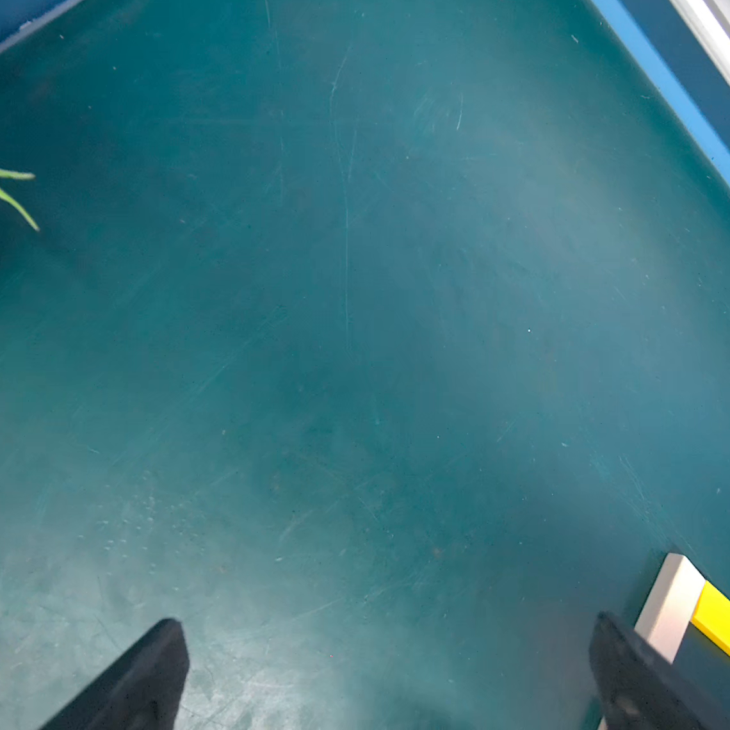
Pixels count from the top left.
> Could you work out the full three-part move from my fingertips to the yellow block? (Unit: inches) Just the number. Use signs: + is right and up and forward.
10.0, -9.0, 5.7
